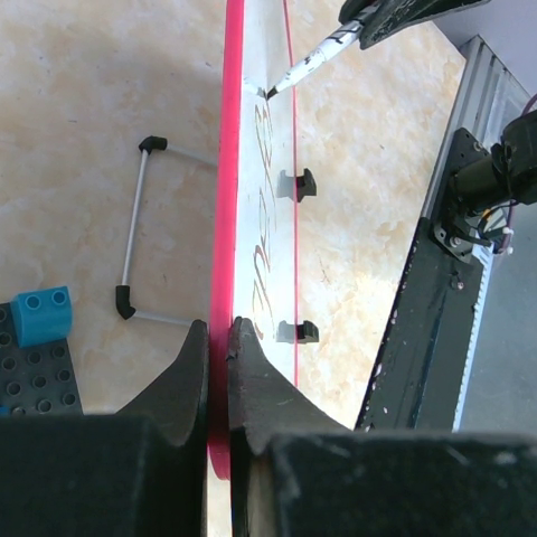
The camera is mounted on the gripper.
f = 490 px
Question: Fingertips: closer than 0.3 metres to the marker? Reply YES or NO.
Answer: YES.

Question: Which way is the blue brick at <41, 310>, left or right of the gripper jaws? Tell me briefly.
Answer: Left.

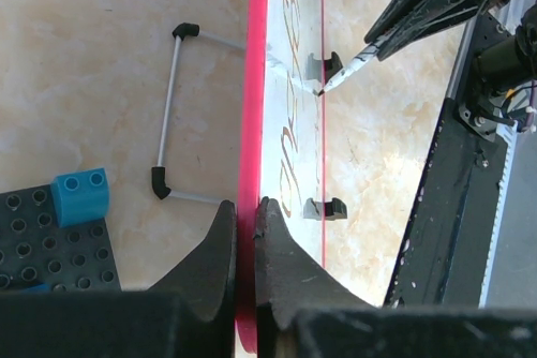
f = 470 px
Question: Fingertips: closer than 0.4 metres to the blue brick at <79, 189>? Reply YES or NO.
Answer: YES.

